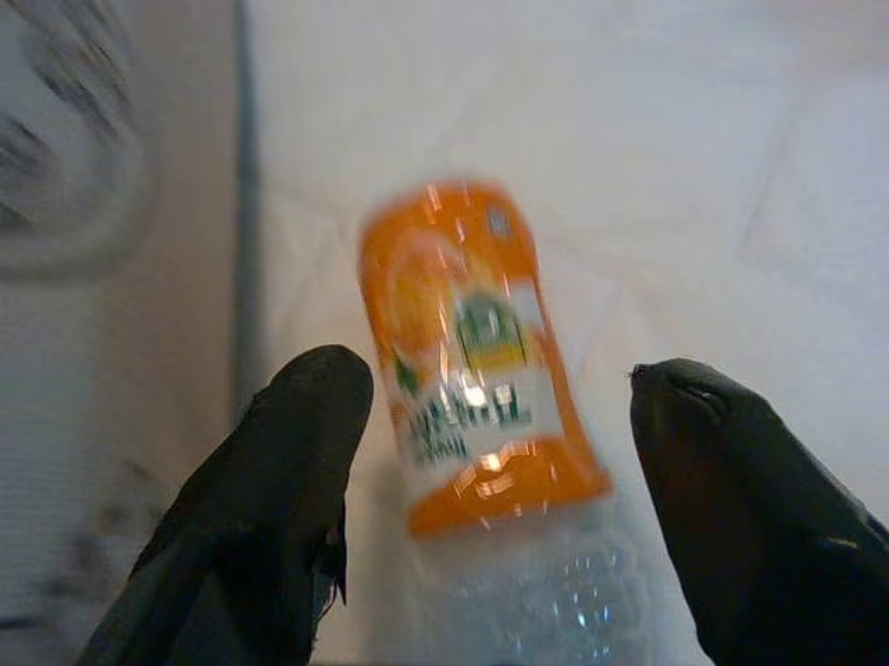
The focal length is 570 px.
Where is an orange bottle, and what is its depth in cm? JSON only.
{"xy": [492, 440], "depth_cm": 14.0}
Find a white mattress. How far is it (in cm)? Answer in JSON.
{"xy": [681, 242], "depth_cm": 21.1}
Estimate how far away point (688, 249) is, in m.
0.210
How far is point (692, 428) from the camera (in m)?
0.079
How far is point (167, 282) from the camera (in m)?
0.147
